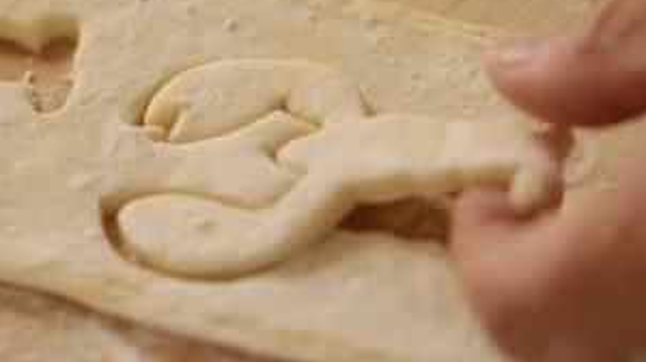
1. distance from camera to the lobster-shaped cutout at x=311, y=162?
0.673 m.
